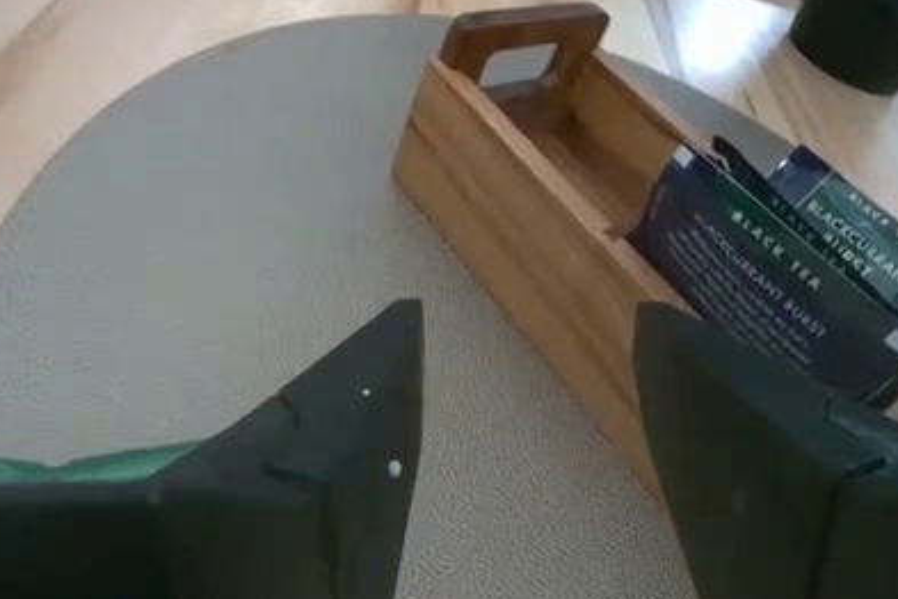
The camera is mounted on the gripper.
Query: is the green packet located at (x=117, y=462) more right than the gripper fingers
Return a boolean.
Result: False
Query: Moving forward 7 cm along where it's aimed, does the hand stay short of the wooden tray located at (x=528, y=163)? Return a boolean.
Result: True
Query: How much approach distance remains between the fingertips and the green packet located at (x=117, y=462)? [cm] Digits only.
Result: 3.4
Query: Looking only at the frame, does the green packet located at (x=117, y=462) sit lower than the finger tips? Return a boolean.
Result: True
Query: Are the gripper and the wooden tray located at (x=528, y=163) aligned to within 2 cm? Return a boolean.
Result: True
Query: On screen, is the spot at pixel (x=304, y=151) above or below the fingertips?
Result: Above
